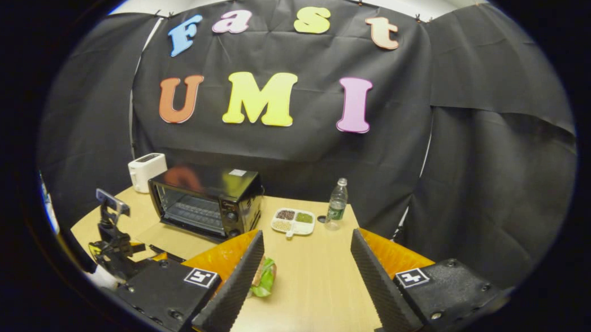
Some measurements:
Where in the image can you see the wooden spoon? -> I don't see the wooden spoon anywhere in the frame.
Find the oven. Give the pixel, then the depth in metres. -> (204,203), 0.63m
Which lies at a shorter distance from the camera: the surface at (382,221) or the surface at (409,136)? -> The closer one is the surface at (409,136).
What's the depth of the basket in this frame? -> I can't spot any basket.
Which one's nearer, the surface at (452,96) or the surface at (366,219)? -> Closer: the surface at (452,96)
